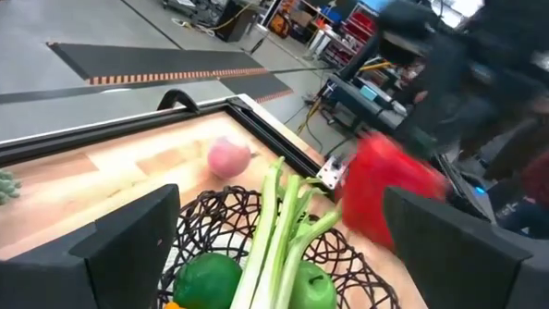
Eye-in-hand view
the basket at pixel (202, 238) L-R distance from jaws (cm) = left 7.6
fingertips to the green celery stalk at pixel (266, 291) (cm) = 20.3
fingertips → the green apple at pixel (313, 295) (cm) = 25.7
the pink fruit at pixel (229, 153) horizontal side vs hand = left
the round green fruit at pixel (207, 278) vertical offset from gripper line, tool frame (cm) = down 16.5
the round green fruit at pixel (207, 278) forward offset from fingertips along the approach axis (cm) = 13.3
